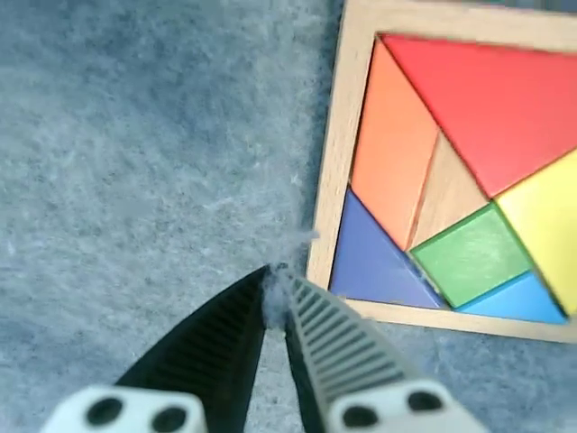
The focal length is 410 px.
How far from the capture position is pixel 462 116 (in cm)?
13.4

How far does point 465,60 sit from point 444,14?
15 millimetres

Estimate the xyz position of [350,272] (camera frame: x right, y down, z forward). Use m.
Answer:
(0.025, 0.023, 0.166)

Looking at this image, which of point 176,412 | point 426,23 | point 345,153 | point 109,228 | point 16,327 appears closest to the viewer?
point 176,412

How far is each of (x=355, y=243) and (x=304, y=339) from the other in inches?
2.67

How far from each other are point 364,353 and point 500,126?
9.1 cm

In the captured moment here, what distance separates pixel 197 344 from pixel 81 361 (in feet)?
0.495

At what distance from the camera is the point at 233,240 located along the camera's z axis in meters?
0.173

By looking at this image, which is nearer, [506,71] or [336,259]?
[506,71]

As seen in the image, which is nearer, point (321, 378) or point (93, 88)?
point (321, 378)

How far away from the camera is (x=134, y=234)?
17.5 centimetres

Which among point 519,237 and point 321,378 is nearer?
point 321,378

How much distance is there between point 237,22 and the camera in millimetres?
134

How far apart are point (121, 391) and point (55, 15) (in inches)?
4.95

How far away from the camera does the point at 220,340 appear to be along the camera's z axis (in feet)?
0.322

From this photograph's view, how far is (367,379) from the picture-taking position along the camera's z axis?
8.3 cm

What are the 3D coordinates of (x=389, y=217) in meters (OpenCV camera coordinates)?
(0.038, 0.000, 0.153)

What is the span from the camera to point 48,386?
221 mm

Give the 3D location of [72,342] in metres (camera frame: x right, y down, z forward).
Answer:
(-0.108, 0.063, 0.205)

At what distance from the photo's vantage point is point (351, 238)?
159 millimetres

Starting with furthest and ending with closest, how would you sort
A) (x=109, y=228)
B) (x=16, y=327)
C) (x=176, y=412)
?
(x=16, y=327) → (x=109, y=228) → (x=176, y=412)

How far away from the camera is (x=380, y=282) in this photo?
0.548 ft

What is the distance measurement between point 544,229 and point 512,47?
67 millimetres
